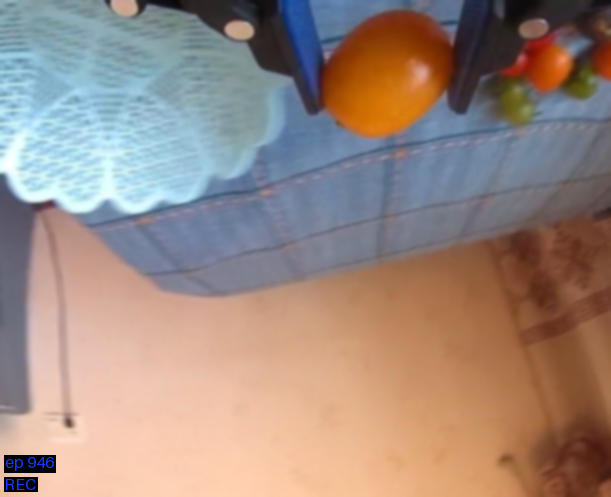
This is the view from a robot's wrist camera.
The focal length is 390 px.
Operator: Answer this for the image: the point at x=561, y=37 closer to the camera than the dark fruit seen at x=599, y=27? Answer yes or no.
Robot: No
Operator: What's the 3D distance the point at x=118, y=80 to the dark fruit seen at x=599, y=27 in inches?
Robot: ~13 in
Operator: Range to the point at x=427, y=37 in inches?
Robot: ~4 in
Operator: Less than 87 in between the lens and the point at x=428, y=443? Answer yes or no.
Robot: Yes
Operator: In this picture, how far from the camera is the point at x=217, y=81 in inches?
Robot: ~8 in
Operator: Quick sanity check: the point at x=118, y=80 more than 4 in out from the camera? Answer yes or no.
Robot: Yes
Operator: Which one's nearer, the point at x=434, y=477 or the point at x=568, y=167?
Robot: The point at x=568, y=167
